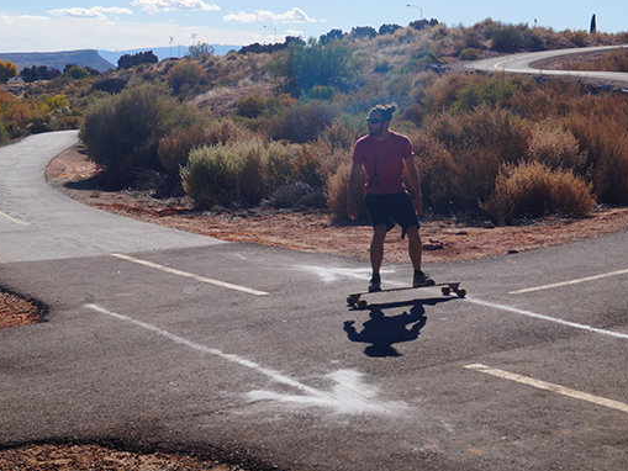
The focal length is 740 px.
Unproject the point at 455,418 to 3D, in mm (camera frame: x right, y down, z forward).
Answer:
(930, 1201, 4777)

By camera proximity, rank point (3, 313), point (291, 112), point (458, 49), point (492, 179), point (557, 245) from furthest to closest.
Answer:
point (458, 49)
point (291, 112)
point (492, 179)
point (557, 245)
point (3, 313)

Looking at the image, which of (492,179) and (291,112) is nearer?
(492,179)

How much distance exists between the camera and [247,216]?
767 inches

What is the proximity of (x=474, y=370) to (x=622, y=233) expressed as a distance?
25.2 ft

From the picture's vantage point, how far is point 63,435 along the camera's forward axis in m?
4.96

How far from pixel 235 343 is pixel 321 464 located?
2.83m

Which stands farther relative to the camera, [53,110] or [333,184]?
[53,110]

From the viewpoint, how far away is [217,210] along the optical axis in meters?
20.7

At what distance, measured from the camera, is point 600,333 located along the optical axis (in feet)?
22.0

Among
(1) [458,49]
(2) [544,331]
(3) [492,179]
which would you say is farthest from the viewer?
(1) [458,49]

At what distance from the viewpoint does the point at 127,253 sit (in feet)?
41.4

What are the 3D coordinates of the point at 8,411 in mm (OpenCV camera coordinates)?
(-2160, 1248, 5454)

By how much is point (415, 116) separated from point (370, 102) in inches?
97.9

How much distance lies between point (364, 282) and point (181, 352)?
3.26 m

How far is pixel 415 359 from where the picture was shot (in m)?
6.13

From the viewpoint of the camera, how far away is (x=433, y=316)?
24.7ft

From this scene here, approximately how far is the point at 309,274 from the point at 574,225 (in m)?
6.77

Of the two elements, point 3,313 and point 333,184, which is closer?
point 3,313

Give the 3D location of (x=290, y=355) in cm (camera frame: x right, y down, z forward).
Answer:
(-20, 104, 645)

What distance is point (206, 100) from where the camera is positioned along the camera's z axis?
56.3 meters

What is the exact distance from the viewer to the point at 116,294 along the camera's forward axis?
31.0 feet

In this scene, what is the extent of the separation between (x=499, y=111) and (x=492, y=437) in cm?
1611
